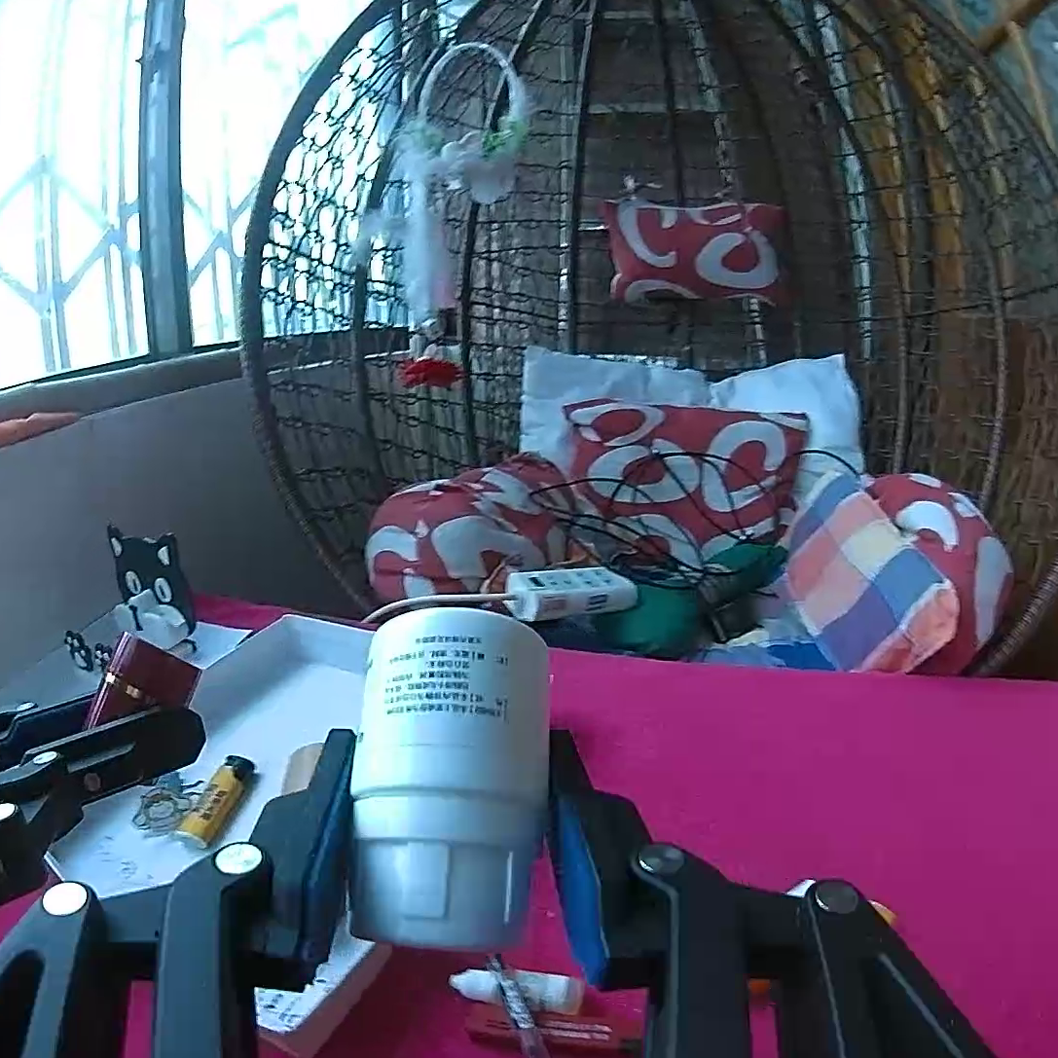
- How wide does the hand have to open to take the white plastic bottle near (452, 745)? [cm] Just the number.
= 3.2
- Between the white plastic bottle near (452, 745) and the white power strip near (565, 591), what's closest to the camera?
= white plastic bottle
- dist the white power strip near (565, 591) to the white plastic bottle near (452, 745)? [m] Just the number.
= 0.475
